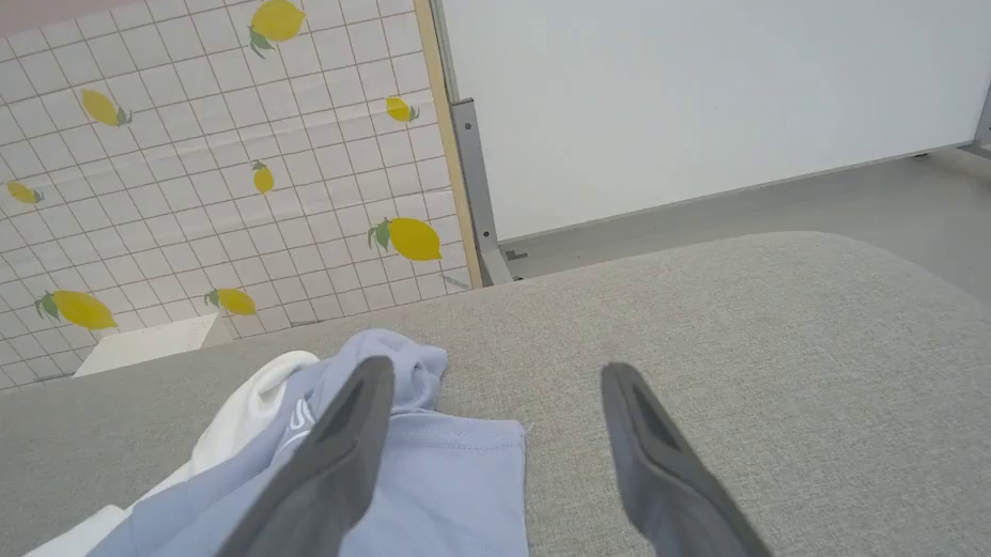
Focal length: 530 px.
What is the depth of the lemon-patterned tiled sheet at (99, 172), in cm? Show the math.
Real size: about 44.8 cm
Opposite edges: (67, 22), (134, 328)
Size in pixels = sqrt((134 - 67)^2 + (328 - 22)^2) = 313 px
Distance from the camera = focal length * real size / size in pixels = 530 * 44.8 / 313 = 75.9 cm
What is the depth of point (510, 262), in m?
1.06
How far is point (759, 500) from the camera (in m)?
0.23
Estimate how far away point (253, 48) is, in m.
0.66
